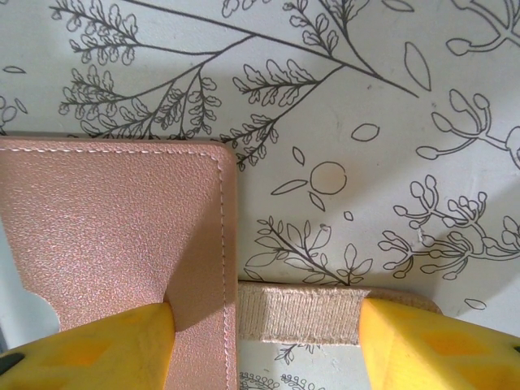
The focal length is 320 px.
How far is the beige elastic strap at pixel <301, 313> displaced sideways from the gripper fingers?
1.0 centimeters right
